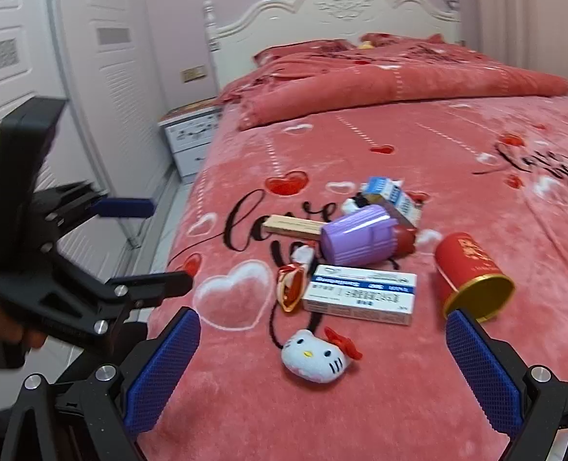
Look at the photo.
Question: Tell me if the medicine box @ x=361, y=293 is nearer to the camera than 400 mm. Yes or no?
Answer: yes

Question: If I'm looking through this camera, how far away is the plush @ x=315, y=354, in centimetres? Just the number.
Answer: 22.9

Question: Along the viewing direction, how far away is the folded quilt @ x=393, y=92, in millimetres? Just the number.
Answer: 879

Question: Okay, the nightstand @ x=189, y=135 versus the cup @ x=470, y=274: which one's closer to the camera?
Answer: cup

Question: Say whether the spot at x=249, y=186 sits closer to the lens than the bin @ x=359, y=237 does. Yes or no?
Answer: no

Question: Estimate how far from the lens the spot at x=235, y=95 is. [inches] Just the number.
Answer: 52.0

